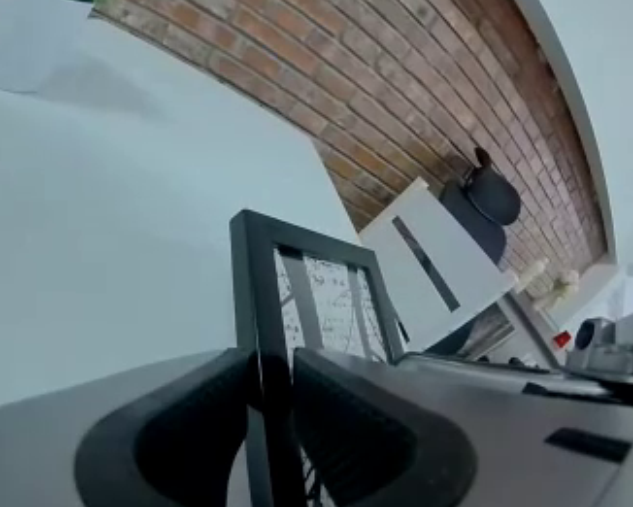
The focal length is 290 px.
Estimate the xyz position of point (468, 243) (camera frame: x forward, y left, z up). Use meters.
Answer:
(0.609, -0.324, 0.014)

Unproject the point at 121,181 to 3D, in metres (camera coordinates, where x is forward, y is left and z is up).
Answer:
(0.192, 0.151, 0.053)

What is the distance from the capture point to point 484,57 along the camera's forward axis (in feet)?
2.355

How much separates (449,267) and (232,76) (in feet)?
2.172

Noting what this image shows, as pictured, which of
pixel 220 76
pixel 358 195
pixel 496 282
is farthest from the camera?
pixel 358 195

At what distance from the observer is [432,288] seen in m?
0.642

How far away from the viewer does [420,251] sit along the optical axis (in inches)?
27.24

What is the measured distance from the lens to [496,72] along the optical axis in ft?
2.493

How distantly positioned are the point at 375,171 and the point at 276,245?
834mm

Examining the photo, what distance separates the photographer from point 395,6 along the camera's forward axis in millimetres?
576

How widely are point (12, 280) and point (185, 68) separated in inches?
23.35

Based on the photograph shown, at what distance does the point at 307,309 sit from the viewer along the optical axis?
0.446 feet

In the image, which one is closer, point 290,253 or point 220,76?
point 290,253

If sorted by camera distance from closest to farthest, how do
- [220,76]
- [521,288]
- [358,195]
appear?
[220,76] < [358,195] < [521,288]

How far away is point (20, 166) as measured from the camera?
130 millimetres

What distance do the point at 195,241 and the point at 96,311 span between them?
3.78 inches

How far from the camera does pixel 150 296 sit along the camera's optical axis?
0.510 ft

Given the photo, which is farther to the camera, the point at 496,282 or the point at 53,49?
the point at 496,282

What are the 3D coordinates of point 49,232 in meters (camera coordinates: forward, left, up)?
(0.127, 0.151, 0.007)

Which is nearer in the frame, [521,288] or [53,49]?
[53,49]

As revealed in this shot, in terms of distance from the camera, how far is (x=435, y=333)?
0.599m

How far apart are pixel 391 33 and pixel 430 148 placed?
0.384 m

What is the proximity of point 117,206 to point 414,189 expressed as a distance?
721 millimetres
